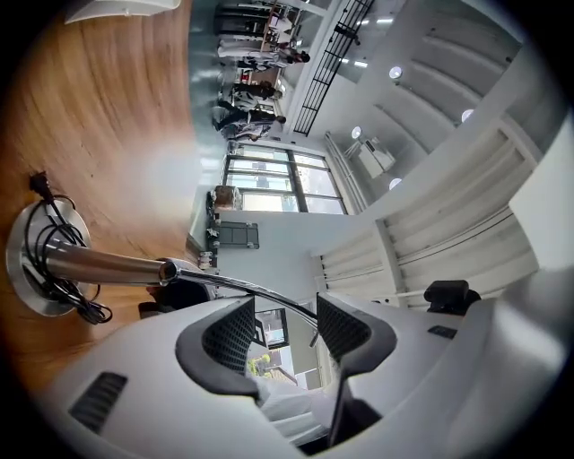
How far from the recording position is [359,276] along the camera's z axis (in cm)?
213.6

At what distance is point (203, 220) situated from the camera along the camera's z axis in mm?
2303

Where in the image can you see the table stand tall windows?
(268, 184)

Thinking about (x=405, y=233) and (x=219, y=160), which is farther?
(x=219, y=160)

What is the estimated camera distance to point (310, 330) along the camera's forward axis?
2.794 metres

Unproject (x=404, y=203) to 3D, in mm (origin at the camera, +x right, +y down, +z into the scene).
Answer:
(1423, -301, 1335)

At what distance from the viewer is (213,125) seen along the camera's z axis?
89.58 inches

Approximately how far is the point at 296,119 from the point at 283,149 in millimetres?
1451

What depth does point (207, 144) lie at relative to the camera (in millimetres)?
2212

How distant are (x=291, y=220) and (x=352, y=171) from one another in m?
3.431

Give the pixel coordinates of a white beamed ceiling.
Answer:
(448, 207)

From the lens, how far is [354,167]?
507.1 centimetres

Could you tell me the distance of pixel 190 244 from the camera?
1.915 metres

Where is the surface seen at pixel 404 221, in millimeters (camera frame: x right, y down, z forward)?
(1494, -86, 1400)

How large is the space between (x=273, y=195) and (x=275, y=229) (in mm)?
1356

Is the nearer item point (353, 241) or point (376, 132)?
point (353, 241)

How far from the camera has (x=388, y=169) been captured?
3.959 m

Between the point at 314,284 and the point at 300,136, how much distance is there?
20.674 feet

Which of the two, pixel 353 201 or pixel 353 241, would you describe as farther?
pixel 353 201
